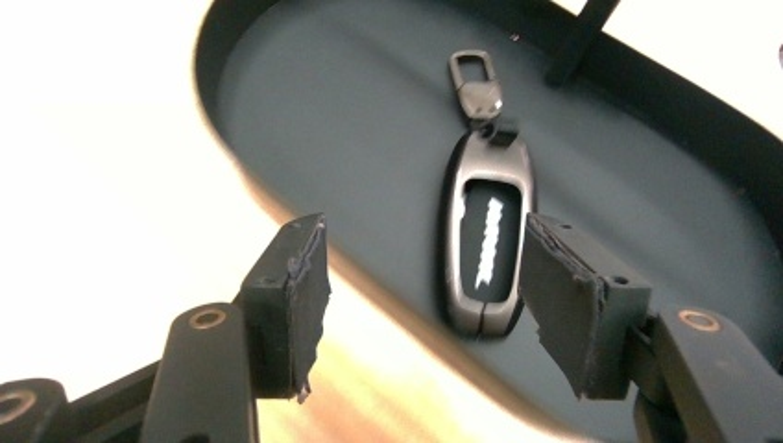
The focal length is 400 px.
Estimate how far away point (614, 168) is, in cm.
19.5
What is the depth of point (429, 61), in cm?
21.4
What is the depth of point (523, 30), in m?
0.211
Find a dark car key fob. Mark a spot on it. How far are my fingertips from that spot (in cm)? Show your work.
Where the fingertips would meet: pixel (422, 244), depth ≈ 11.2 cm
Dark car key fob: pixel (488, 185), depth ≈ 17.4 cm
Ahead = object depth - fingertip depth = 17.4 - 11.2 = 6.2 cm
Right of the fingertips ≈ 3.3 cm
Down from the fingertips ≈ -2.2 cm
Distance = √(ahead² + right² + down²) = √(6.2² + 3.3² + (-2.2)²) = 7.4 cm
